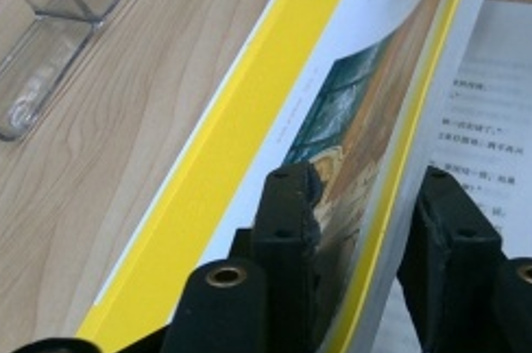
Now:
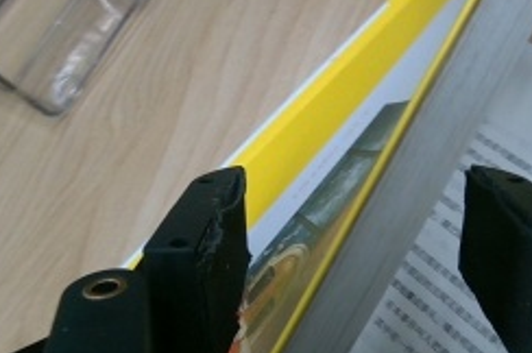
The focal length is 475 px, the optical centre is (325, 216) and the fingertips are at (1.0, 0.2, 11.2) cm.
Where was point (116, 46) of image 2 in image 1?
[72, 75]
